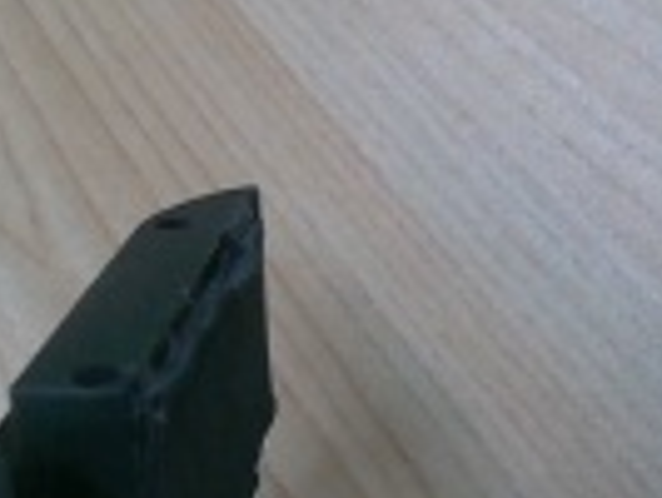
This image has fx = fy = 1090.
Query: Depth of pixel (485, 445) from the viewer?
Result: Roughly 112 mm
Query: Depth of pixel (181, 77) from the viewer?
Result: Roughly 144 mm
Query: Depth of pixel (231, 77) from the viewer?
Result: Roughly 142 mm
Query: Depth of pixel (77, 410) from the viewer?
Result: Roughly 67 mm
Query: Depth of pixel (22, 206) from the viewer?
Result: Roughly 138 mm
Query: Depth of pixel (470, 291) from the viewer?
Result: Roughly 121 mm
